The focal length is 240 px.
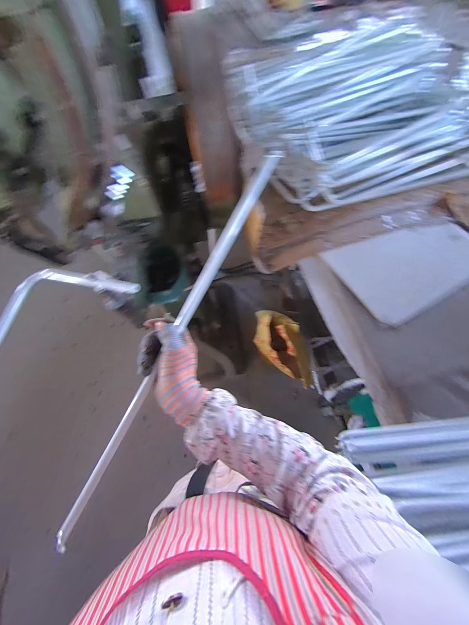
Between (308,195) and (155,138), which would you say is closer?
(155,138)

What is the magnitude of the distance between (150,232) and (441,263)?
74.9 cm

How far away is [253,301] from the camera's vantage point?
4.811 feet

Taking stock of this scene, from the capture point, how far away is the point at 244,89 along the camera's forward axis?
700 mm

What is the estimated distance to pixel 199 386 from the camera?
0.319 m

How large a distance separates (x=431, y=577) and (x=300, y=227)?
0.700m

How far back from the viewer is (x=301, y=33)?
115.8cm

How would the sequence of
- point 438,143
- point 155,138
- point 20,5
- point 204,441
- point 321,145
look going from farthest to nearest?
point 438,143 > point 321,145 > point 155,138 > point 204,441 > point 20,5

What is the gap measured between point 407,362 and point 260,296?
96.7 cm

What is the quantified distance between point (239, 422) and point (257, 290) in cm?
119.7

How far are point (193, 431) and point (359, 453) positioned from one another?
1.202ft

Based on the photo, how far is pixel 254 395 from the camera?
3.797ft

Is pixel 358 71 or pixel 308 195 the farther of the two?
pixel 358 71

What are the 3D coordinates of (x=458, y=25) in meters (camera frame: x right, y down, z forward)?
(1.067, -1.369, 1.163)

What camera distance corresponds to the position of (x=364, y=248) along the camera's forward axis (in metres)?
0.665

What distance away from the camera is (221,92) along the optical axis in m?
0.455

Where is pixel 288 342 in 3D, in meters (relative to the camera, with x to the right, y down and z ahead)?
(0.224, 0.126, 1.006)

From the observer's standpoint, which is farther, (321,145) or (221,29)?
(221,29)

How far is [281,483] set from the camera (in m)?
0.276

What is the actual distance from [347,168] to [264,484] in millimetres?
798

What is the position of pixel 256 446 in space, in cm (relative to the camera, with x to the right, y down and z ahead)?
(2.6, 15.9, 29.0)

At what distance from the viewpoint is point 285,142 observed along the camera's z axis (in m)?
0.706

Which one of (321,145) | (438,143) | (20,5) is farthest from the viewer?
(438,143)
